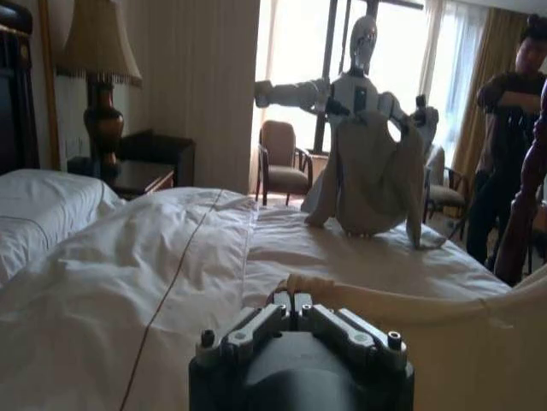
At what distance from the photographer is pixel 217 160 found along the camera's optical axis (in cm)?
314.4

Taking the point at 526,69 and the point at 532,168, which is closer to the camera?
the point at 532,168

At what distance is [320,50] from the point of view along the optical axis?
426.6 centimetres

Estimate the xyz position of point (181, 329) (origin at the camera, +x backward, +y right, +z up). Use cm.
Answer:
(-54.7, -19.1, -17.9)

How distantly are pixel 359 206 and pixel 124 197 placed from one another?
3.961 ft

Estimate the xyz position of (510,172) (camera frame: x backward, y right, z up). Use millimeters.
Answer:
(-2294, 1924, 219)

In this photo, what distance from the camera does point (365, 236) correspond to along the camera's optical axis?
133.8 centimetres

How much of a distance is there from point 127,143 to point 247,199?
149.3 cm

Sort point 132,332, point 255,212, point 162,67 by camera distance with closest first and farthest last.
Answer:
1. point 132,332
2. point 255,212
3. point 162,67

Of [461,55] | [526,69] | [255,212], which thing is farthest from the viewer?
[461,55]

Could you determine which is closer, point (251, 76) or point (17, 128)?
point (17, 128)

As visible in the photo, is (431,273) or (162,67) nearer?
(431,273)

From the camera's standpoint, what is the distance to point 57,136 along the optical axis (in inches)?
62.07

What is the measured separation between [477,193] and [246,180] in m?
2.252

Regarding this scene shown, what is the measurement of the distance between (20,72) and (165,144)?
1341 mm

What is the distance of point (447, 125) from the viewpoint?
4390mm

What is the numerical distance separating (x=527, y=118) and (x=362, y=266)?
2102 millimetres

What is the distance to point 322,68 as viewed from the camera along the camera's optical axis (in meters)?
4.271

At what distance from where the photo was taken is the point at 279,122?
365.3cm

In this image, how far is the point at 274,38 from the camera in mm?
3974

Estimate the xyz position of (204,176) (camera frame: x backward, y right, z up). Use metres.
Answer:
(-3.145, -0.833, 0.265)

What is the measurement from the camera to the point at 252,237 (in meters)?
1.116

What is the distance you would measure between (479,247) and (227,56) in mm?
2867
